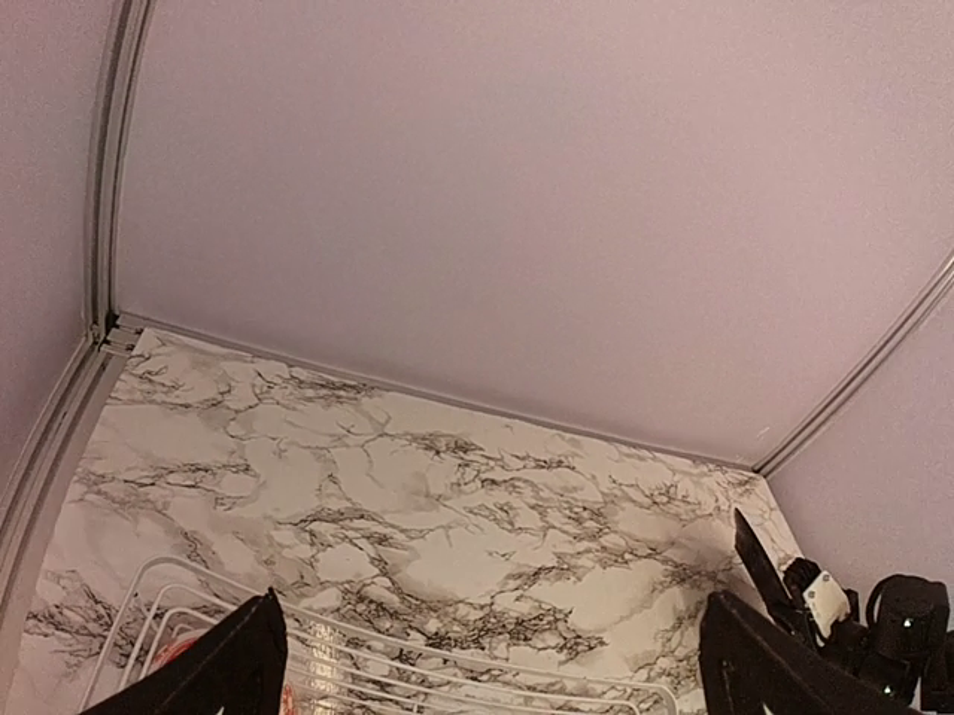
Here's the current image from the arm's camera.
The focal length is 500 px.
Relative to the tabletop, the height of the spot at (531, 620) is 0mm.
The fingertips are 330mm off the tabletop.
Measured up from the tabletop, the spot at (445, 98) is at 342mm.
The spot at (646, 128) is 408mm above the tabletop.
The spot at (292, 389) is 0mm above the tabletop.
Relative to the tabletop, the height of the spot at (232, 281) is 75mm.
